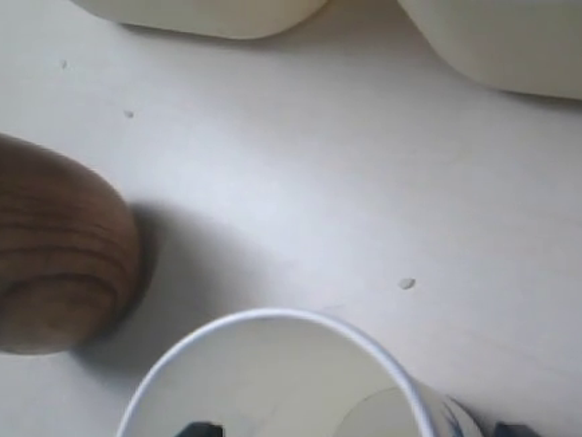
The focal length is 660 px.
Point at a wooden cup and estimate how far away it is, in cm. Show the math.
Pixel: (38, 248)
Edges: (38, 148), (38, 353)
Size in the image = 353 − 148 = 205 px
Real size ≈ 7.0 cm
Distance = focal length × real size ÷ size in the image = 660 × 7.0 ÷ 205 = 22.5 cm
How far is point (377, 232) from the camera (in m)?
0.224
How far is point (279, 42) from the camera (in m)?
0.260
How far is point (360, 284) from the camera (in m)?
0.222
